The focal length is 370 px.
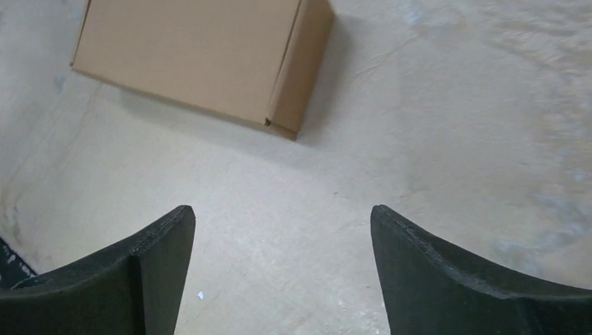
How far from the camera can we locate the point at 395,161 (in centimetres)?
25.0

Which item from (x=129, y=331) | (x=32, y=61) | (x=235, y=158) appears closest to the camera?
(x=129, y=331)

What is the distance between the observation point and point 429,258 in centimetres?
9.1

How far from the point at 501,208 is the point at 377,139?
0.087 m

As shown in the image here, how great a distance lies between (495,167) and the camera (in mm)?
230

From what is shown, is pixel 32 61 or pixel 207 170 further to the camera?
pixel 32 61

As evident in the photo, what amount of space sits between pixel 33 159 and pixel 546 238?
0.444 meters

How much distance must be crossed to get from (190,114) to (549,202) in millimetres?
260

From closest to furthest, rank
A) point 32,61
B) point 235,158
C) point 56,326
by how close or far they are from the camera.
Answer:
point 56,326 < point 235,158 < point 32,61

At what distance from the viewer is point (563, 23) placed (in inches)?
8.72

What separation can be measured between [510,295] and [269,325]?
24.2cm

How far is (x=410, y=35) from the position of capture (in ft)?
0.821

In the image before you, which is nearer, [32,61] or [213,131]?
[213,131]

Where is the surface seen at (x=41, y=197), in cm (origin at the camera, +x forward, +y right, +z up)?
(36.3, -25.7, -3.0)

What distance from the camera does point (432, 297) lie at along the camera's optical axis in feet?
0.292

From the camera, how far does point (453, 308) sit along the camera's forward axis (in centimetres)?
7.8

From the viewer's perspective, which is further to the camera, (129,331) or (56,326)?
(129,331)

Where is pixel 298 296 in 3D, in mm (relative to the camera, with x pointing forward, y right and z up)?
(269, 2, -94)

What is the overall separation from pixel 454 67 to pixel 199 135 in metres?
0.194

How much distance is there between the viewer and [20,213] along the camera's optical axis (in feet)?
1.222

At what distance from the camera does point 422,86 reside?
24.7 cm

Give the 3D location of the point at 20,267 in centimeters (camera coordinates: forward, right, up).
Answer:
(36.5, -28.1, -10.2)

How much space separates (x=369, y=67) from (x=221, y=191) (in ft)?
0.474
